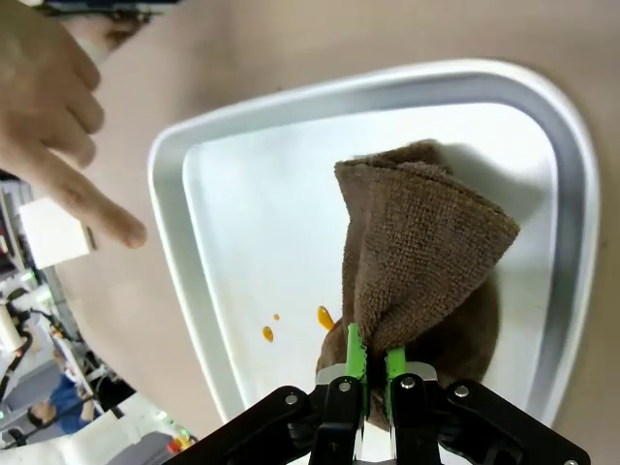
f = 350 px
Q: How far into the scene is the surface at x=83, y=278, counting from the camera (cm)?
A: approx. 60.5 cm
Q: Judging from the image, how far is the surface at x=299, y=31 from the surface at x=197, y=179 (cm)?
A: approx. 14.4 cm
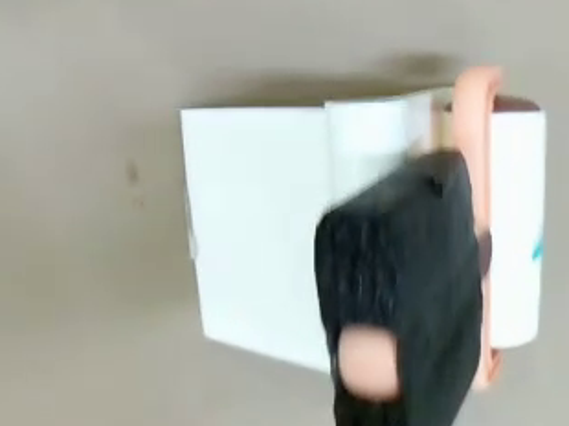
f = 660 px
Q: How far into the scene is the surface at x=155, y=221, counting from the camera (cm)?
A: approx. 29.1 cm
Q: Judging from the image, how far is the surface at x=502, y=283 from the surface at x=155, y=221 (cm)?
A: approx. 15.2 cm
